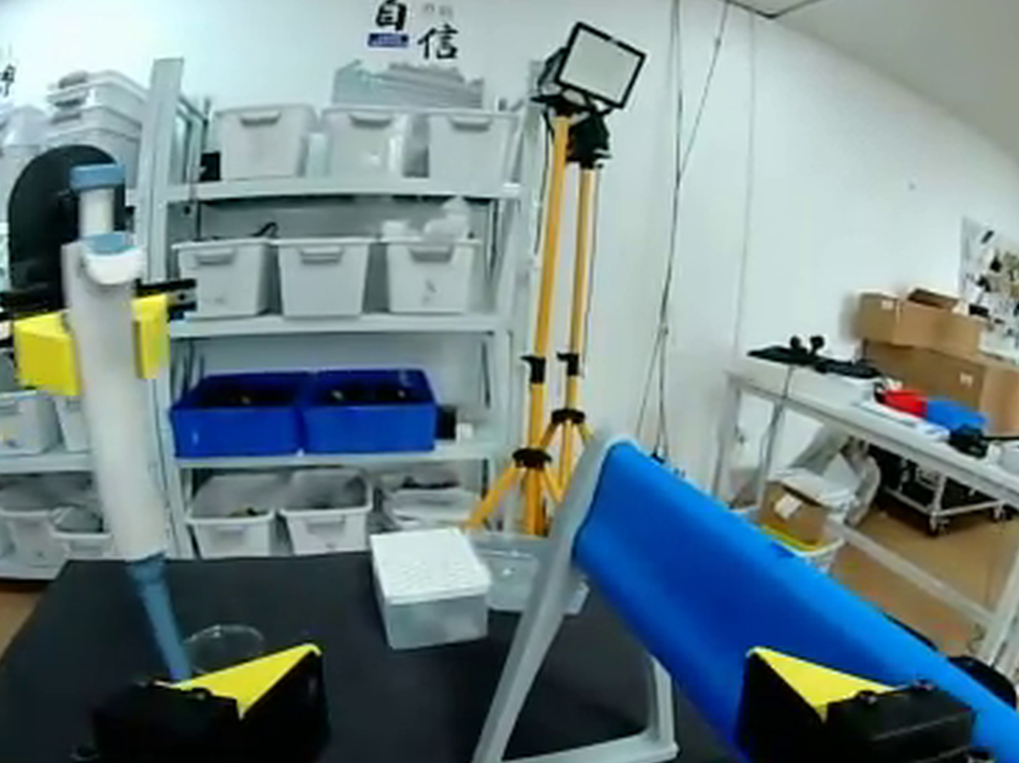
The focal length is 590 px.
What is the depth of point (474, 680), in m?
0.502
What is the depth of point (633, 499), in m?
0.281
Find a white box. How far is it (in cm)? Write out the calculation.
Pixel: (430, 577)
Edges: (378, 594), (489, 580)
Size in the image = √((489 − 378)² + (594 − 580)²) = 112 px
True size ≈ 10.7 cm
Depth = focal length × true size / size in the image = 590 × 10.7 / 112 = 56.4 cm
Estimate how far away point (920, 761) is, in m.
0.065
